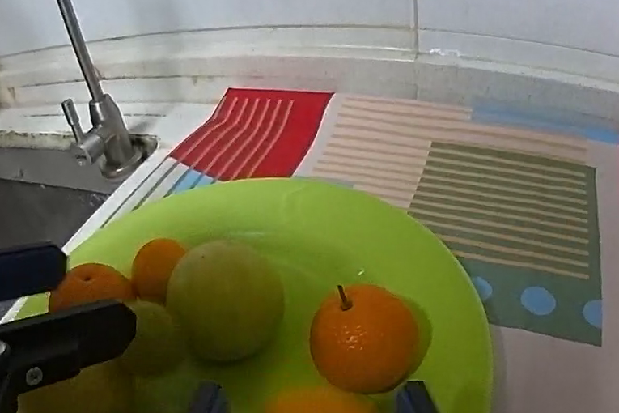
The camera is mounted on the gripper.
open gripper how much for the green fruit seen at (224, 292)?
4.3 cm

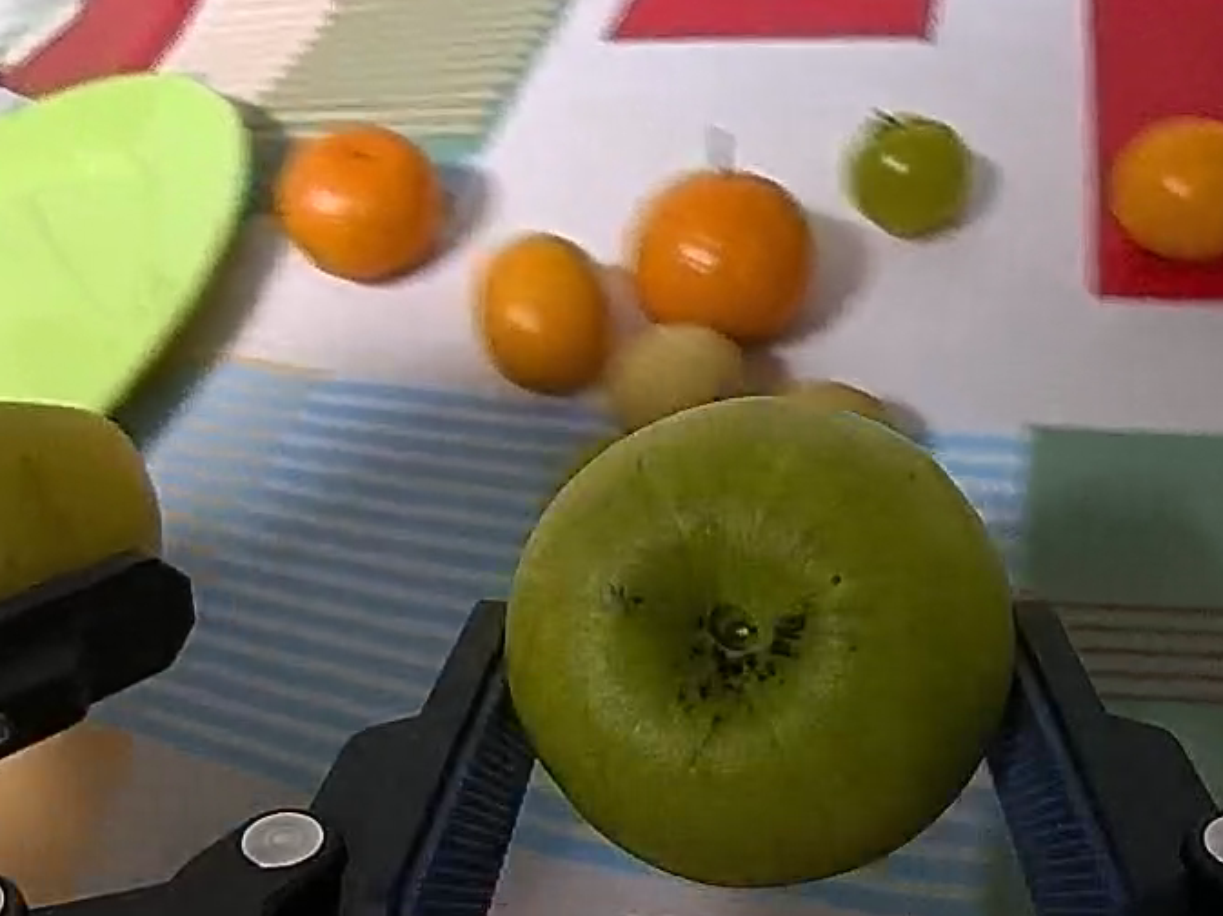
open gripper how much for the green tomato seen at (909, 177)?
2.9 cm

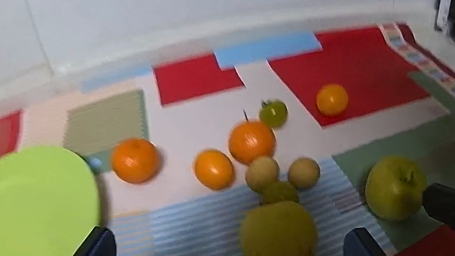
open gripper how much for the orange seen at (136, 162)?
4.4 cm

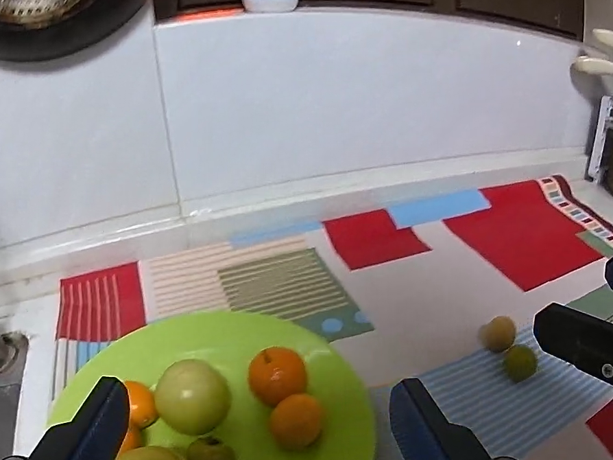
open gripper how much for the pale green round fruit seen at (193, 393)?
4.8 cm

